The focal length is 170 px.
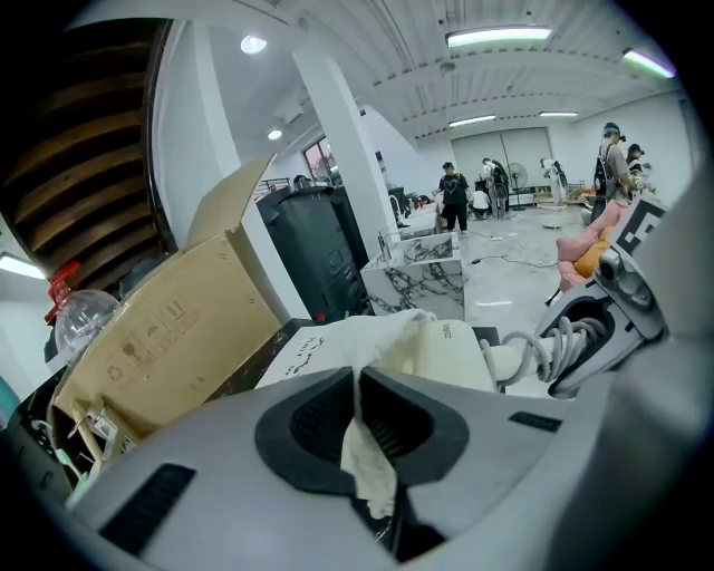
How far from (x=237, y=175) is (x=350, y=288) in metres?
0.891

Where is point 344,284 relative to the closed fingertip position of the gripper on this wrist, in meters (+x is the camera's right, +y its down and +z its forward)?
(-0.087, -0.056, 0.982)

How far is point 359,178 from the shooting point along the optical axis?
1100 mm

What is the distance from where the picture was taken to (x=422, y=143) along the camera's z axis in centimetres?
403.4

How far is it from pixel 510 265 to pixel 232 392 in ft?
8.786

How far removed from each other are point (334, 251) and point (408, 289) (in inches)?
21.57

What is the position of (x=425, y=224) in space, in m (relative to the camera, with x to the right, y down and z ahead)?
(0.679, -0.595, 1.530)

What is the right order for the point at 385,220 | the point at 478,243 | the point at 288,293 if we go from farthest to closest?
the point at 478,243 > the point at 385,220 > the point at 288,293

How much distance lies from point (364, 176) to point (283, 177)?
6.820 metres

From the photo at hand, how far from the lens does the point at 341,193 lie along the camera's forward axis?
1330 millimetres

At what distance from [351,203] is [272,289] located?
90.8 centimetres

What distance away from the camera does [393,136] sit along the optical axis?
4139 mm

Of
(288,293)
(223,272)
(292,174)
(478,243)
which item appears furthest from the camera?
(292,174)

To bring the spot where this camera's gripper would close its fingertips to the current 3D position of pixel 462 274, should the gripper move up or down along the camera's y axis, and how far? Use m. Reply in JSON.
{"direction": "up", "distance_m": 0.095}

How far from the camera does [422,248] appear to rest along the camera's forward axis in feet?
3.449

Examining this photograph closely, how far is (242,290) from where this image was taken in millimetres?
348

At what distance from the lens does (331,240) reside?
1.062 metres

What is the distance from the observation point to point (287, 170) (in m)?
5.760

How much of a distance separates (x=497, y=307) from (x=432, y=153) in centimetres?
517.9

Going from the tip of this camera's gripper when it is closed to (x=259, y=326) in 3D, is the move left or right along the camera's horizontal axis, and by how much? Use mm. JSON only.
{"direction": "left", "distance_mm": 258}

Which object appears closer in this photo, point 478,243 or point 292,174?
point 478,243

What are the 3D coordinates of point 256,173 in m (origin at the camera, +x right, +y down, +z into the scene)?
(-0.258, -0.289, 0.349)

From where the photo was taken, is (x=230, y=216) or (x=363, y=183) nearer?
(x=230, y=216)

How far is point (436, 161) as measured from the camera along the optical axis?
415.6 centimetres

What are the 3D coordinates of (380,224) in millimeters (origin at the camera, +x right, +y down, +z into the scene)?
(185, -456, 1215)

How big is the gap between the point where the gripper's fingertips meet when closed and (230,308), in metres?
0.359

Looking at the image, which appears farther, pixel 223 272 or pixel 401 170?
pixel 401 170
